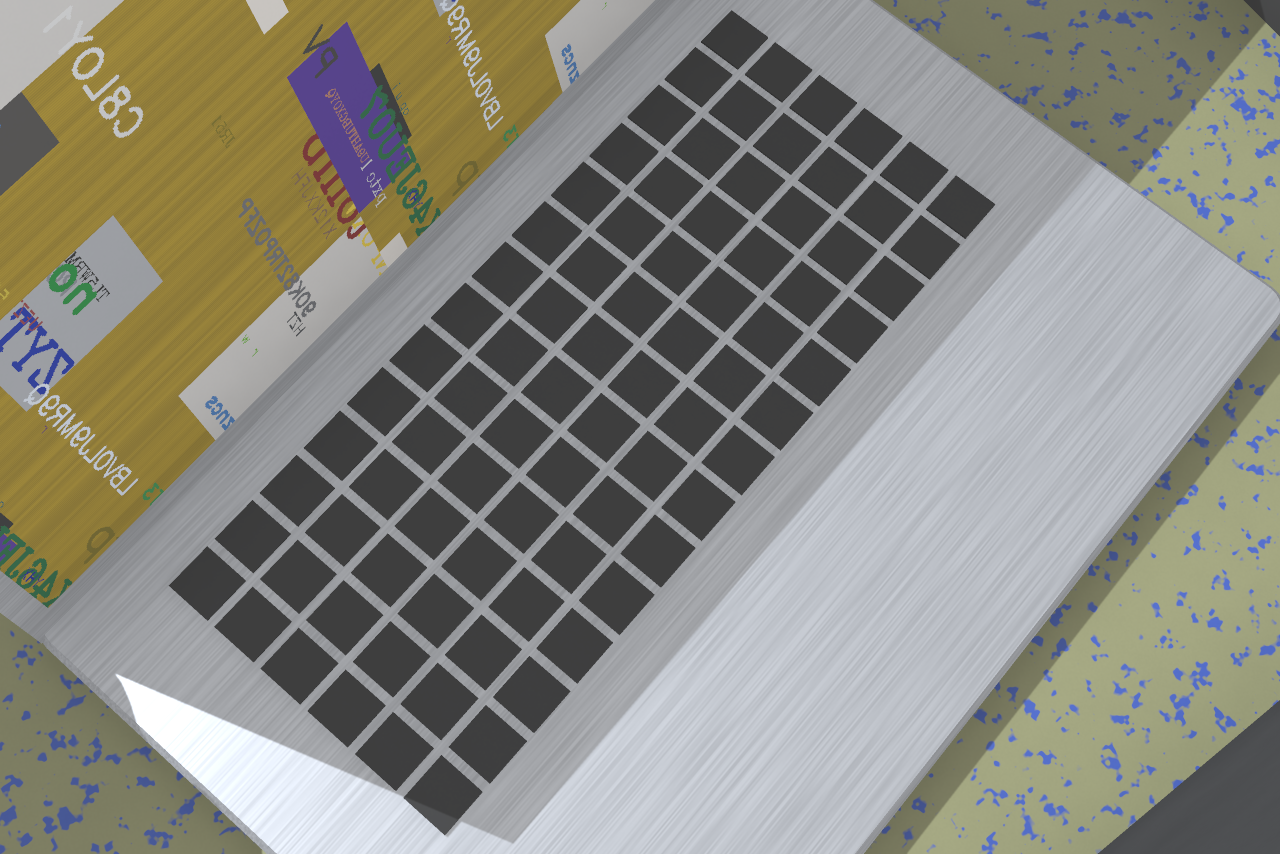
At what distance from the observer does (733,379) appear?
1.701ft

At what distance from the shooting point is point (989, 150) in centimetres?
54.8

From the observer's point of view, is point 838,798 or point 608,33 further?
point 608,33

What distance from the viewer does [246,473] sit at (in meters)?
0.506

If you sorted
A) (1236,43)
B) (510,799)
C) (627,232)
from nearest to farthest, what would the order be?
(510,799) < (627,232) < (1236,43)

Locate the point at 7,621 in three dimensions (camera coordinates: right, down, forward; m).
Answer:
(-0.191, 0.059, 0.502)

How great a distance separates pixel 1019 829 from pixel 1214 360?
160 mm

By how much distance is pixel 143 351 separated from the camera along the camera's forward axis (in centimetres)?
45.5

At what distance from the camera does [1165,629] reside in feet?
1.667

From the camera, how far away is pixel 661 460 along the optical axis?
0.509 meters

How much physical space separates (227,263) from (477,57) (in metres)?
0.099

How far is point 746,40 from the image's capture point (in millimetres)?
559

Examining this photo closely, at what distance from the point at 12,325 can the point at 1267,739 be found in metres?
0.343

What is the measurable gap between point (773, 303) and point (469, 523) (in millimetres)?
119

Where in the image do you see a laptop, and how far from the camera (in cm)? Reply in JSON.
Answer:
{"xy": [564, 405], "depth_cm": 51.5}

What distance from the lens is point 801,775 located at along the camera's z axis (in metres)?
0.480

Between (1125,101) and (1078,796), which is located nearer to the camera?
(1078,796)

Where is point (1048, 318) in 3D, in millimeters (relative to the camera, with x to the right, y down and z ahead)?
(130, -34, 528)
